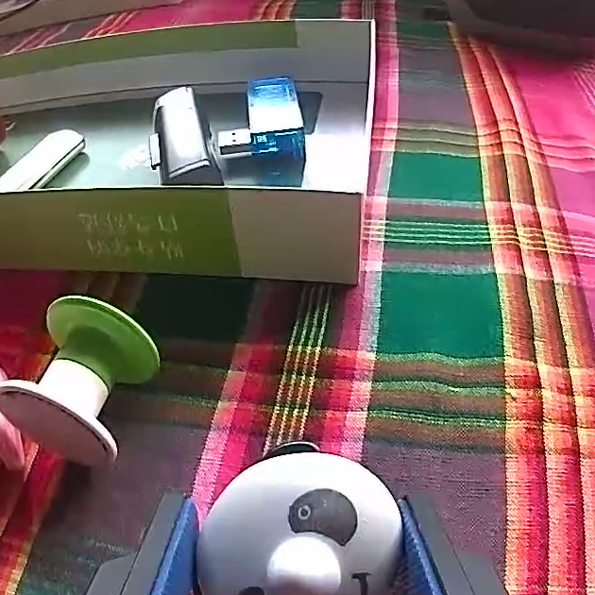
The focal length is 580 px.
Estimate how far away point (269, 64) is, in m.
0.259
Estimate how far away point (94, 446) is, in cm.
13.0
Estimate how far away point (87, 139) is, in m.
0.250
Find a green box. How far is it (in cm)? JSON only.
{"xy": [106, 213], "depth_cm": 16.7}
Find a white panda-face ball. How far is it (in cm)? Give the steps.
Position in the image: (300, 541)
Edge pixels: (202, 526), (389, 588)
Span in pixels = sqrt((389 - 202)^2 + (588 - 526)^2) = 197 px
Actual span ≈ 3.8 cm
Distance = focal length * actual span / span in pixels = 580 * 3.8 / 197 = 11.2 cm
